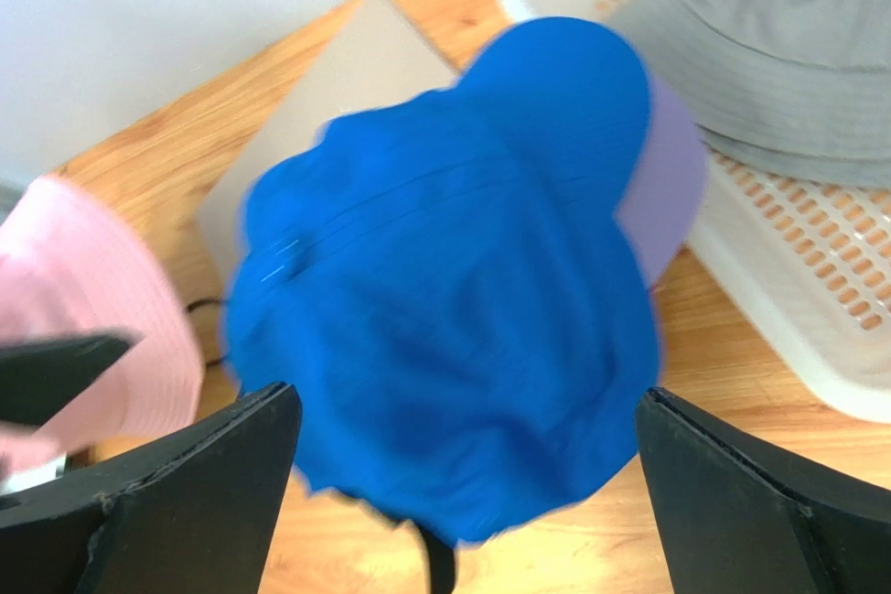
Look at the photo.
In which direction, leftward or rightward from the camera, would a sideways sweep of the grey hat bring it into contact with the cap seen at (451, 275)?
leftward
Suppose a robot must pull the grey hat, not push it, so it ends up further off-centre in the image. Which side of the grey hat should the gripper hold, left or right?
right
